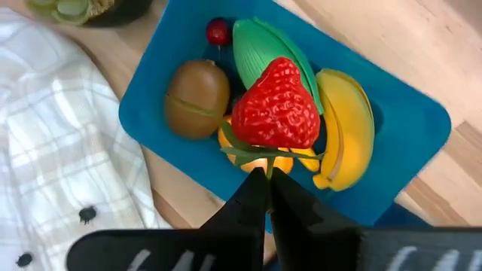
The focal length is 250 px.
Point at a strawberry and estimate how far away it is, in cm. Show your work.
Position in the image: (275, 120)
Endpoints: (251, 88), (314, 140)
Apparent span = sqrt((314 - 251)^2 + (140 - 88)^2) = 82 px
Actual span ≈ 3.0 cm
Distance = focal length * actual span / apparent span = 250 * 3.0 / 82 = 9.1 cm
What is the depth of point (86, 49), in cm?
24.4
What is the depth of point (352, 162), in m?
0.183
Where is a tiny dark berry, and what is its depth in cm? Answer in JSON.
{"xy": [87, 213], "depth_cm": 24.2}
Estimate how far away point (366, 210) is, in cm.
16.4
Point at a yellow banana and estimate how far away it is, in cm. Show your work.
Position in the image: (349, 114)
Endpoints: (327, 130), (373, 131)
Apparent span = sqrt((373 - 327)^2 + (131 - 130)^2) = 46 px
Actual span ≈ 3.3 cm
Distance = focal length * actual span / apparent span = 250 * 3.3 / 46 = 17.9 cm
